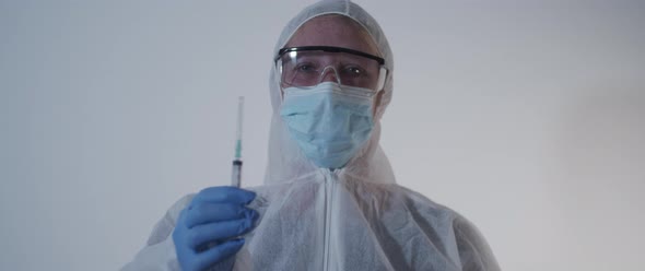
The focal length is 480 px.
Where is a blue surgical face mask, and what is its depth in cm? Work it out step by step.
Pixel: (328, 120)
Opposite edges: (282, 108), (371, 132)
Apparent size = sqrt((371 - 282)**2 + (132 - 108)**2) = 92 px
Actual size ~ 12.1 cm
Distance from the camera = focal length * actual size / apparent size = 480 * 12.1 / 92 = 63.1 cm
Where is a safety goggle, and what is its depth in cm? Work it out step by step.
Pixel: (329, 67)
Opposite edges: (276, 62), (386, 71)
Apparent size = sqrt((386 - 276)**2 + (71 - 62)**2) = 110 px
Actual size ~ 15.3 cm
Distance from the camera = focal length * actual size / apparent size = 480 * 15.3 / 110 = 66.8 cm
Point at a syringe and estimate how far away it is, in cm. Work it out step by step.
Pixel: (237, 148)
Opposite edges: (235, 186), (241, 96)
Apparent size = sqrt((241 - 235)**2 + (186 - 96)**2) = 90 px
Actual size ~ 10.4 cm
Distance from the camera = focal length * actual size / apparent size = 480 * 10.4 / 90 = 55.5 cm
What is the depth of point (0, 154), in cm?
86.4
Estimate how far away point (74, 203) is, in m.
0.892
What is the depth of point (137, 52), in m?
0.954
